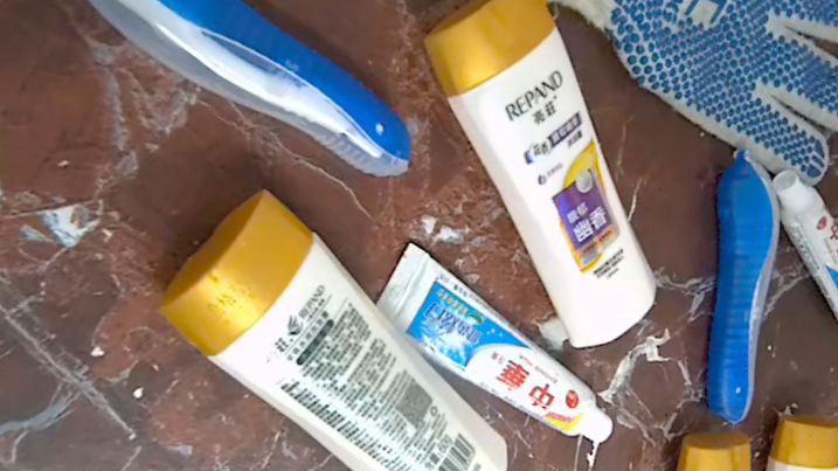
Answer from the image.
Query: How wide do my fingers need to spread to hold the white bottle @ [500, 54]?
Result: Roughly 3.7 centimetres.
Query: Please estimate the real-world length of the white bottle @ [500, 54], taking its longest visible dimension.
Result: around 11.9 centimetres
